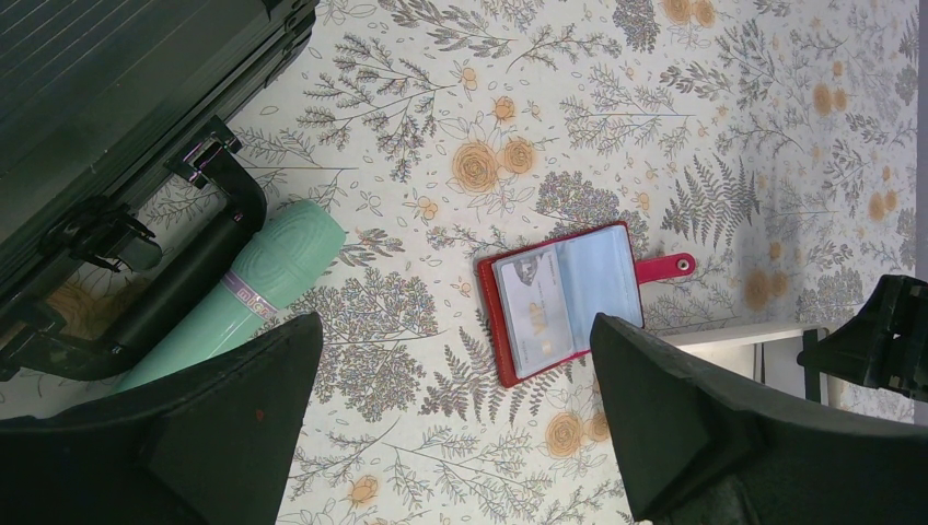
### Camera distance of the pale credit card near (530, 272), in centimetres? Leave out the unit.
37.6

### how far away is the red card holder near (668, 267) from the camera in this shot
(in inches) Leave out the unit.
17.1

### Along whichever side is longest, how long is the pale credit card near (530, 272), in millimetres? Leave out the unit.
94

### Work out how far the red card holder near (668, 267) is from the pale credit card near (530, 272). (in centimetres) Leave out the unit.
14.8

